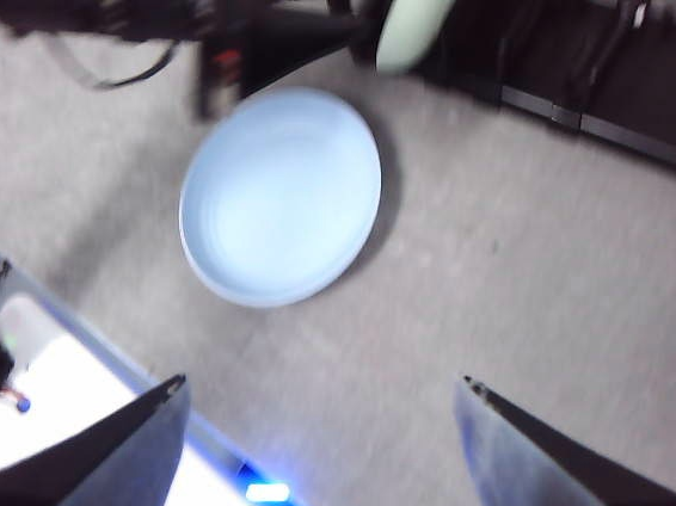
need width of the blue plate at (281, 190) 203 millimetres
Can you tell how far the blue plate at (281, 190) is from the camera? 512 millimetres
